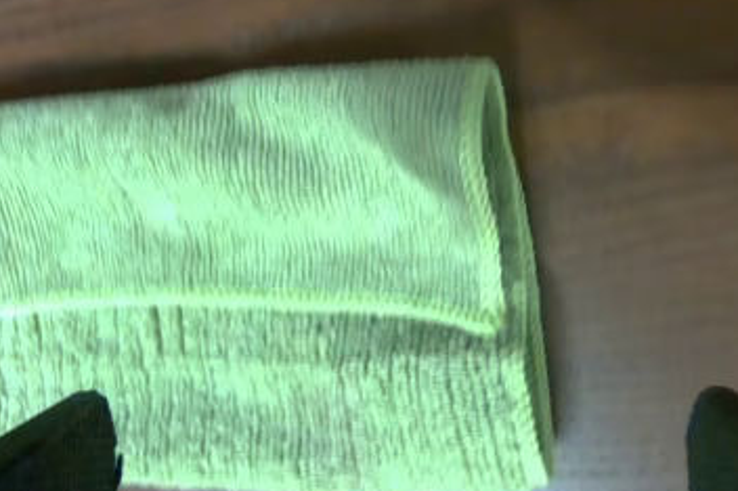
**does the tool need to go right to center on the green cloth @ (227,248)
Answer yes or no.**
no

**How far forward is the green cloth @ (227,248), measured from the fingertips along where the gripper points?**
Looks like 9.0 cm.

